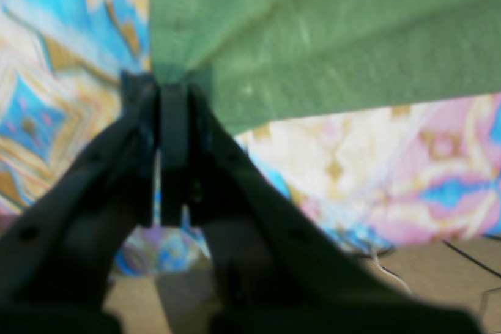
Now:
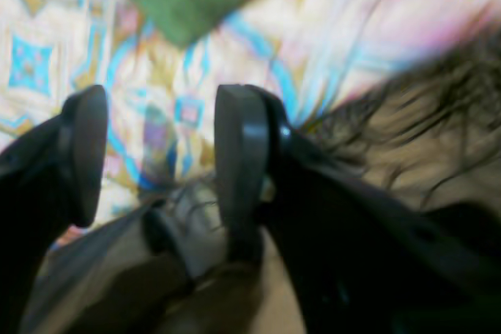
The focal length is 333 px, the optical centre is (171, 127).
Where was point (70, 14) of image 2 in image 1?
[105, 94]
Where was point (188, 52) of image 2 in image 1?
hidden
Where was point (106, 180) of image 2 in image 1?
hidden
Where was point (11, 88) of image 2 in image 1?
out of view
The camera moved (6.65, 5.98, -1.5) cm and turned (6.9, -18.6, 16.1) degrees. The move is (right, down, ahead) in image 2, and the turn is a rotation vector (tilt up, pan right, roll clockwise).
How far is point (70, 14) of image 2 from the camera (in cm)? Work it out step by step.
In image 1: (105, 94)
Lens distortion: small
Without the rotation = (105, 94) rotated by (-6.9, 18.6, -16.1) degrees = (212, 138)
Parallax in x = 212 - 70 = 142 px
Pixels from centre = 212 - 171 = 41 px
Depth = (focal length * move right - pixels from centre * move ahead) / parallax = (333 * 6.65 - 41 * (-1.5)) / 142 = (2214.45 - (-61.5)) / 142 = 2275.95 / 142 = 16.0 cm
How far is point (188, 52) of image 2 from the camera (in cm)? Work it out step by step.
In image 1: hidden, so can't triangulate
Estimated depth ~ 14.4 cm
